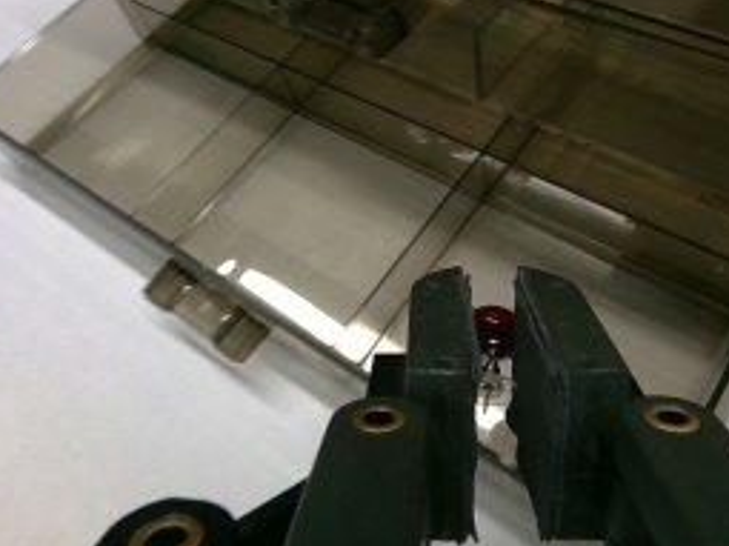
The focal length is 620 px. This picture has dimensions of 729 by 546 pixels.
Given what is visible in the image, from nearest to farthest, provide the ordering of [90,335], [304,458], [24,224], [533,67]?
1. [533,67]
2. [304,458]
3. [90,335]
4. [24,224]

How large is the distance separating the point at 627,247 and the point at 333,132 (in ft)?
0.323

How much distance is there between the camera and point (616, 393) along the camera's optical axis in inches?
2.78

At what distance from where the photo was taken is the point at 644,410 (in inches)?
2.63

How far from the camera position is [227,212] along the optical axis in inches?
7.57

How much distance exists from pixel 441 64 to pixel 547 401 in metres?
0.092

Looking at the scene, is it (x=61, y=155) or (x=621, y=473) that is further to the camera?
(x=61, y=155)

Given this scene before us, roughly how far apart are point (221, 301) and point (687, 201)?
0.109 meters

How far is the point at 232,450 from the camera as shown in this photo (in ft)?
0.504

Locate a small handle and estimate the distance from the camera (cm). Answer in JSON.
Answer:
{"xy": [207, 313], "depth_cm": 15.5}

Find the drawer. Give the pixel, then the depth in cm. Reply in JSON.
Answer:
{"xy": [261, 224], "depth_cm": 18.7}

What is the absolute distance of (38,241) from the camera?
0.205 m

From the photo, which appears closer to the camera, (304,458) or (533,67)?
(533,67)

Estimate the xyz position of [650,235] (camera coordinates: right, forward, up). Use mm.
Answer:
(69, 142, 9)

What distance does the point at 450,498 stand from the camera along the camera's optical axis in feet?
0.252

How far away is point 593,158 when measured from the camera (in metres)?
0.137

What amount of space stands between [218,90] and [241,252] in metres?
0.072

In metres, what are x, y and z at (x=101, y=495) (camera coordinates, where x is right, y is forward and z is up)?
(-0.062, 0.155, -0.053)

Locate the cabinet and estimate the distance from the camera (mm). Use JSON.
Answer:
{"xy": [333, 10], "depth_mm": 146}

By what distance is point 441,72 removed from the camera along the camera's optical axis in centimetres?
14.3
